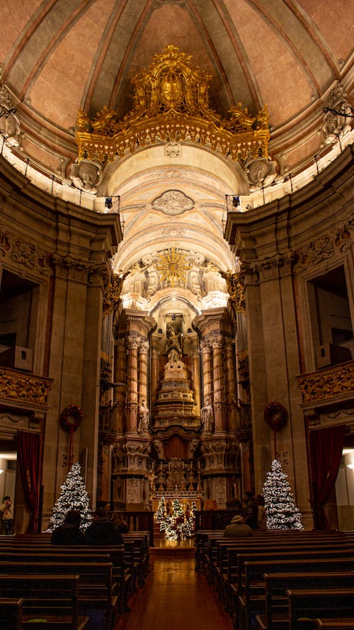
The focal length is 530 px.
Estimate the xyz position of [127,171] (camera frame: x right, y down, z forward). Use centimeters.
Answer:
(-167, -479, 1777)

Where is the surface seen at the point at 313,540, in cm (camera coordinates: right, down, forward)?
(162, 268, 630)

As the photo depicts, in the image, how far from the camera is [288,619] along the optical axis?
3744mm

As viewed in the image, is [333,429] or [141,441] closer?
[333,429]

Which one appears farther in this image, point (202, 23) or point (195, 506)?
point (195, 506)

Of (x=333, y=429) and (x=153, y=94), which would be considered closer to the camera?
(x=333, y=429)

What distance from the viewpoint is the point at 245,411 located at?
58.9ft

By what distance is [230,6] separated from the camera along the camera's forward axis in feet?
51.1

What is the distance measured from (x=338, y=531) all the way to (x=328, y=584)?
238 inches

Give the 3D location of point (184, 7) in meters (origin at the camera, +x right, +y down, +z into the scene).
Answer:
(0.22, -9.27, 15.99)

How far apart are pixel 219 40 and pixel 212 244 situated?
29.4ft

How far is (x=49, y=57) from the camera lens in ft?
49.4

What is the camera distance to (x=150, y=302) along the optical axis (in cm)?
2638

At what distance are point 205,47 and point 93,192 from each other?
5.76 metres

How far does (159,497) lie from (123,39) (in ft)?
55.9

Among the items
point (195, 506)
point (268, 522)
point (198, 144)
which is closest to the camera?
point (268, 522)

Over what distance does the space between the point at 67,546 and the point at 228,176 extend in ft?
46.3

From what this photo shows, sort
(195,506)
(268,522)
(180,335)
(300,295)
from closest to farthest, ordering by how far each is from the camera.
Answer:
(268,522), (300,295), (195,506), (180,335)

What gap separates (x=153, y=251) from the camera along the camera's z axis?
25156 mm

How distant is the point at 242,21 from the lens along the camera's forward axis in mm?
15727

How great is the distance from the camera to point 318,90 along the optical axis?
14.8m

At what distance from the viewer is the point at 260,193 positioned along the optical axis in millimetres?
15922

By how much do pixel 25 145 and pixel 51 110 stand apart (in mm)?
1651
